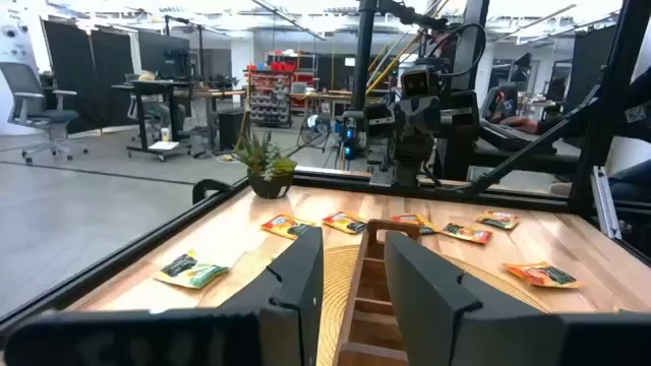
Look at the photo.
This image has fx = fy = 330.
- What's the range from the camera to pixel (256, 27)? Roughly is fine.
- 14 ft
- I'm wondering how far pixel (114, 275) is from pixel (433, 334). Roughly is fine.
- 2 ft
- Can you tell if pixel (114, 275) is more than 1.2 ft away from the camera?
- yes
- Which is closer to the camera if you compare pixel (126, 187) and pixel (433, 334)?
- pixel (433, 334)
- depth of pixel (258, 75)
Roughly is fine.
- 13 ft
- What's the depth to pixel (176, 136)? Roughly is fine.
- 13 ft
- Is pixel (424, 342) nearer than 0.53 ft to the camera or not?
- yes
- Give an estimate of the distance between pixel (424, 342) and pixel (258, 75). Roughly is fine.
- 14 ft
